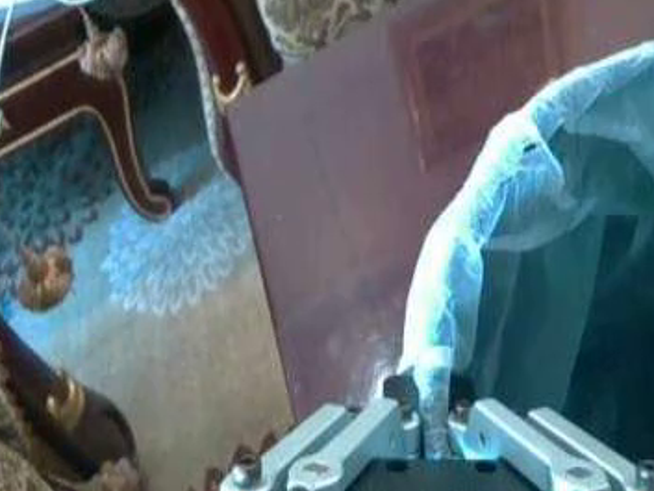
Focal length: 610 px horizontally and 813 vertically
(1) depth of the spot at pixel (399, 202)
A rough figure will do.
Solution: Depth: 72 cm.
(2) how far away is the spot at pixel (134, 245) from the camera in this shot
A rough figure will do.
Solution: Its depth is about 167 cm.
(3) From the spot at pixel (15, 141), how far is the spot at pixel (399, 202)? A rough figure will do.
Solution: 107 cm or so.
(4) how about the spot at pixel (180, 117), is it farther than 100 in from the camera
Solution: No.
